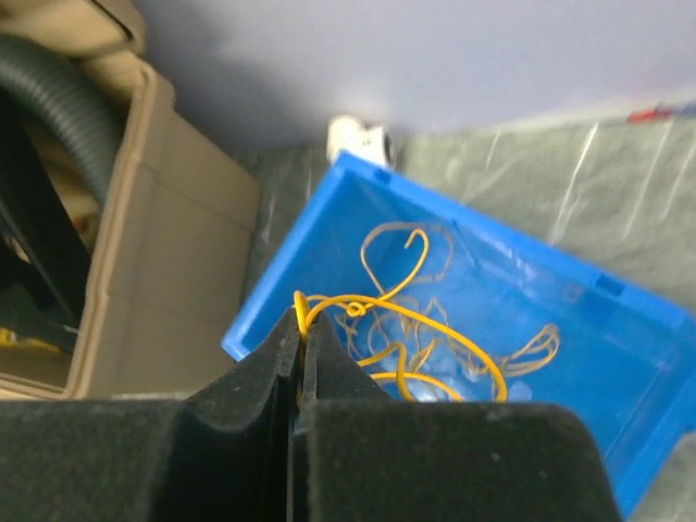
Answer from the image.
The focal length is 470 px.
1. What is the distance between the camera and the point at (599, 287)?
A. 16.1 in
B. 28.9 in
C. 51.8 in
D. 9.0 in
D.
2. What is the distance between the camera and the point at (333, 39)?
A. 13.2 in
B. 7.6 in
A.
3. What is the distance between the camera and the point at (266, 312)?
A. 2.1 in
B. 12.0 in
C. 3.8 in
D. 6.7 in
B.
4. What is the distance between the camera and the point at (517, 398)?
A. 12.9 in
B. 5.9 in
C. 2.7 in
A.
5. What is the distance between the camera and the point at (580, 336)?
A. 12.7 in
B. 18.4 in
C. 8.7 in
A.
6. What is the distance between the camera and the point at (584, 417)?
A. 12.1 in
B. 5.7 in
A.
